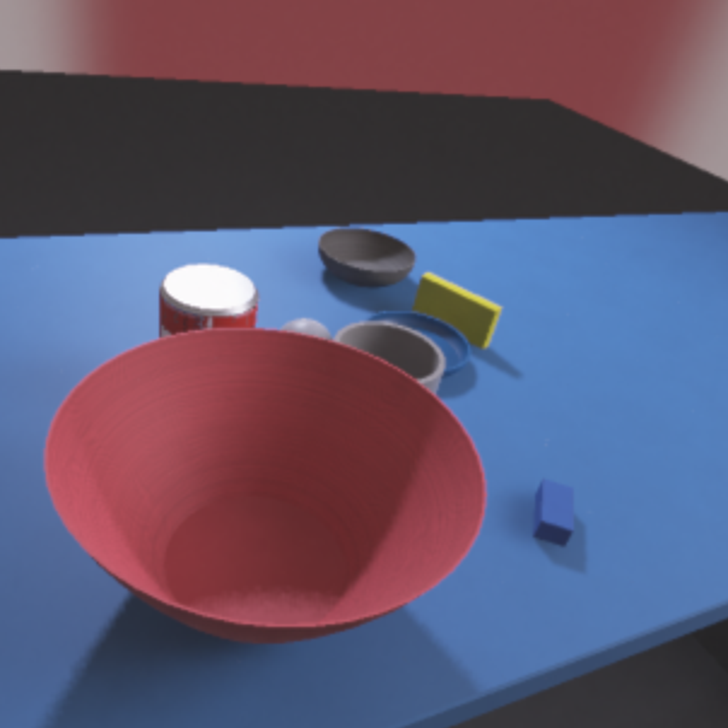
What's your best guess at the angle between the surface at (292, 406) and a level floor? approximately 60 deg
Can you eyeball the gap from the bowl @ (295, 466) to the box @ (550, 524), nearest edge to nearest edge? approximately 0.119 m
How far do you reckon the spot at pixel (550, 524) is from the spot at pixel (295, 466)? approximately 0.191 m
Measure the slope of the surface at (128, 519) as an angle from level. approximately 57 deg
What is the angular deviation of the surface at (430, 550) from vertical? approximately 29 deg
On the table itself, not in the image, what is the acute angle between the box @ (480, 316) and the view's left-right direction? approximately 37 deg
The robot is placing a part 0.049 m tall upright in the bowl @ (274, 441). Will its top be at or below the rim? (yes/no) yes
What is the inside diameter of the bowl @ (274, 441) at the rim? approximately 0.239 m
